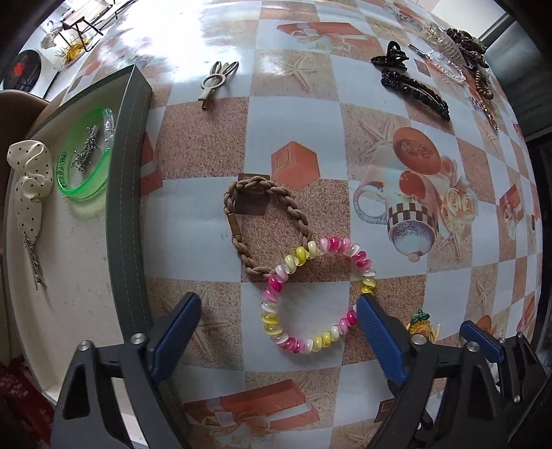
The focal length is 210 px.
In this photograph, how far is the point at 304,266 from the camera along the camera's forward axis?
12.6cm

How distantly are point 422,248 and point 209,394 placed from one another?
190mm

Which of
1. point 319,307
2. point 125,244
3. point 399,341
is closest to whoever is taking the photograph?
point 399,341

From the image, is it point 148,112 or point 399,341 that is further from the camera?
point 148,112

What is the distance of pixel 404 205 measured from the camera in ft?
0.43

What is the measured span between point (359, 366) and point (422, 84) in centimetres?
25.9

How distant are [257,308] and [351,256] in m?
0.07

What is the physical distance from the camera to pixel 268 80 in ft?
0.43

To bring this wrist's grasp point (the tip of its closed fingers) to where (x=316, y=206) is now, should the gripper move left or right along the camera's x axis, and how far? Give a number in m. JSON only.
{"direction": "right", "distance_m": 0.023}

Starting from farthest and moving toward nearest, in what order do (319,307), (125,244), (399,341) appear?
(319,307) → (125,244) → (399,341)

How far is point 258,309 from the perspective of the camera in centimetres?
12.4

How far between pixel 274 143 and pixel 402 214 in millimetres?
101

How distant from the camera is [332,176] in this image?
130mm

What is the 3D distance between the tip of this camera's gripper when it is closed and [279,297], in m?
0.007

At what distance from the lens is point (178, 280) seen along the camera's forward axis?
0.12 metres

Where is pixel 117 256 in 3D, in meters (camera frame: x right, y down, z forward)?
(-0.088, 0.011, 0.092)

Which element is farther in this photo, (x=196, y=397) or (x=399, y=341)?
(x=196, y=397)

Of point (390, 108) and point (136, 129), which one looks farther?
point (390, 108)

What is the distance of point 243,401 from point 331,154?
0.18 meters

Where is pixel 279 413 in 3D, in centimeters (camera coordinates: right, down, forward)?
(0.1, 13.4, 12.0)

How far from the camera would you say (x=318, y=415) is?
0.12m

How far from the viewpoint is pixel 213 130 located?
128mm

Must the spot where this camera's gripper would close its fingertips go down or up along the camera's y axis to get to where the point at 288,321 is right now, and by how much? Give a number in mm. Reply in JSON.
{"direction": "down", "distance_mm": 18}

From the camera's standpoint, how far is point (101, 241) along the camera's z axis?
0.376ft

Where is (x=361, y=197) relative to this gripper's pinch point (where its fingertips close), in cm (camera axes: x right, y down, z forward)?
(5.5, -6.0, 0.0)

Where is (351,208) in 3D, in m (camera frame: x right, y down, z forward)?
(0.047, -0.017, 0.130)

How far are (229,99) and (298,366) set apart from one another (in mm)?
193
